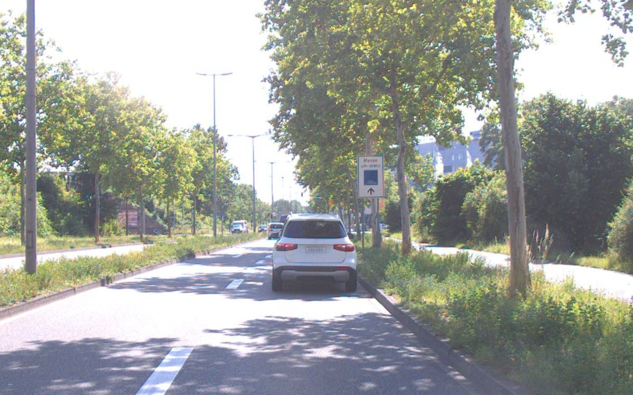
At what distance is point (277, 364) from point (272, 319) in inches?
152

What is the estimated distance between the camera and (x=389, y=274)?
1730 cm

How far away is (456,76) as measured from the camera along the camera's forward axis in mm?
31581

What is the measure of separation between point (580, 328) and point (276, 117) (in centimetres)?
3338

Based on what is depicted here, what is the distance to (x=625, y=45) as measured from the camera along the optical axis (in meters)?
14.5

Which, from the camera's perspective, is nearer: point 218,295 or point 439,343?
point 439,343

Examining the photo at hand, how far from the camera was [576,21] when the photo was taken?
51.4 ft

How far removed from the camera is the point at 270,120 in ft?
138

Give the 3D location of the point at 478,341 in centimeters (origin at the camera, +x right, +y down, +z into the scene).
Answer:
(170, 144, 894)

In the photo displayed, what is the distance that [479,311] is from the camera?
969cm

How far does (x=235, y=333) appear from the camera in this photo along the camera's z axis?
1119 centimetres

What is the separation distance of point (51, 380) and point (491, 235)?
4198cm

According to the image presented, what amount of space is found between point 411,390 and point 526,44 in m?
22.8

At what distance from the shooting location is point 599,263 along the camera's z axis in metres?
27.2

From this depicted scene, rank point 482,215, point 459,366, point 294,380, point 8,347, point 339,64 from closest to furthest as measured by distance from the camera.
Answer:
1. point 294,380
2. point 459,366
3. point 8,347
4. point 339,64
5. point 482,215

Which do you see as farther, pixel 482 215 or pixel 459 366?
pixel 482 215

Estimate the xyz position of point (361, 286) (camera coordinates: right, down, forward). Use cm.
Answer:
(101, 192, 1913)

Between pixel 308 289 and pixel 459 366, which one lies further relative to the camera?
pixel 308 289

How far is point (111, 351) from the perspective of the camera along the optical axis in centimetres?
958

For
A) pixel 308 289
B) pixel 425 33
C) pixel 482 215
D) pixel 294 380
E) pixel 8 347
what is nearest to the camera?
pixel 294 380

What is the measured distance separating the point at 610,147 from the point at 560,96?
3924 mm

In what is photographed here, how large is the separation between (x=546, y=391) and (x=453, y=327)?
3285 millimetres

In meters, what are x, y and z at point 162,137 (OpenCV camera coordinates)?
(-13.30, -4.93, 72.65)
